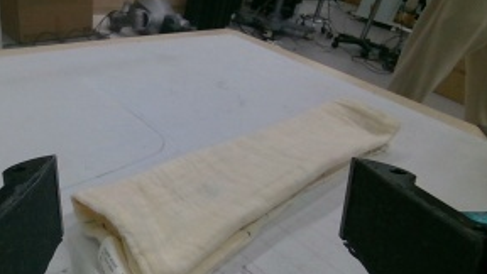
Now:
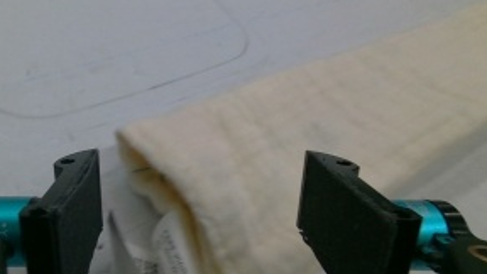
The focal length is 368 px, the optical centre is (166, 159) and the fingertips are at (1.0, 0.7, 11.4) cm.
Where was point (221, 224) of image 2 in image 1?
[135, 235]
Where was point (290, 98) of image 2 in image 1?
[187, 171]
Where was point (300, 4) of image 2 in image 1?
[202, 116]
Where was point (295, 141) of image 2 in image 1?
[190, 195]
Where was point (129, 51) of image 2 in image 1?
[80, 155]
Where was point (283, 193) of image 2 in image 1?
[182, 224]
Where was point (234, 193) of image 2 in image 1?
[148, 225]
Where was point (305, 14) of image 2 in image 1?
[205, 122]
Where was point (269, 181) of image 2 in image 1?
[173, 218]
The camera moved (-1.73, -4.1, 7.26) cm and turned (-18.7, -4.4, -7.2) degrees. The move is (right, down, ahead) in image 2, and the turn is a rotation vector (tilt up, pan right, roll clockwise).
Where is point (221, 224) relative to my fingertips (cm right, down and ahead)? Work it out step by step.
Same point in image 1: (135, 235)
Lens distortion: small
Without the rotation = (135, 235) rotated by (18.7, 4.4, 7.2) degrees = (162, 111)
Parallax in y = 111 - 224 = -113 px
Pixels from centre = 111 - 159 = -48 px
Depth = (focal length · move down - pixels from centre · move ahead) / parallax = (368 · (-4.1) - (-48) · 7.26) / (-113) = (-1508.8 - (-348.48)) / (-113) = -1160.32 / (-113) = 10.3 cm
Right of the camera = (x - centre x) · depth / focal length = (221 - 166) · 10.3 / 368 = 1.5 cm
Down from the camera = (y - centre y) · depth / focal length = (224 - 159) · 10.3 / 368 = 1.8 cm
From the fingertips = (right, down, depth) - fingertips = (1.5, 1.8, 10.3) - (1.0, 0.7, 11.4) = (0.5, 1.1, -1.1) cm
Between the fingers? yes
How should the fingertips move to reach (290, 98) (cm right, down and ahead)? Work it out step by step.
Same point in image 1: (187, 171)
Lens distortion: small
Without the rotation = (187, 171) rotated by (18.7, 4.4, 7.2) degrees = (223, 52)
Parallax in x = 223 - 290 = -67 px
Pixels from centre = 223 - 166 = 57 px
Depth = (focal length · move right - pixels from centre · move ahead) / parallax = (368 · (-1.73) - 57 · 7.26) / (-67) = (-636.64 - 413.82) / (-67) = -1050.46 / (-67) = 15.7 cm
Right of the camera = (x - centre x) · depth / focal length = (290 - 166) · 15.7 / 368 = 5.3 cm
Down from the camera = (y - centre y) · depth / focal length = (98 - 159) · 15.7 / 368 = -2.6 cm
From the fingertips = (right, down, depth) - fingertips = (5.3, -2.6, 15.7) - (1.0, 0.7, 11.4) = (4.3, -3.3, 4.3) cm
Between the fingers? no
